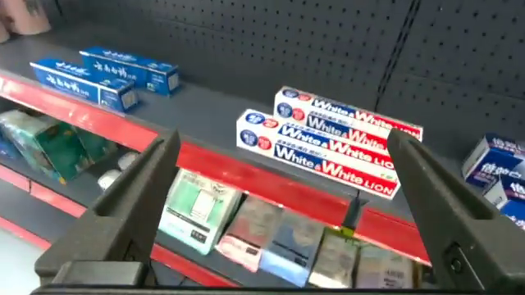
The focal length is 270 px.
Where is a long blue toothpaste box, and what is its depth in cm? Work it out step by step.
Position in the image: (289, 254)
Opposite edges: (272, 238), (314, 257)
Apparent size = √((314 - 272)² + (257 - 238)²) = 46 px
Actual size ≈ 11.0 cm
Depth = focal length × actual size / apparent size = 270 × 11.0 / 46 = 64.6 cm
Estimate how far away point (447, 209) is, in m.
0.083
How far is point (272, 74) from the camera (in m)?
0.593
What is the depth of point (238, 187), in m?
0.376
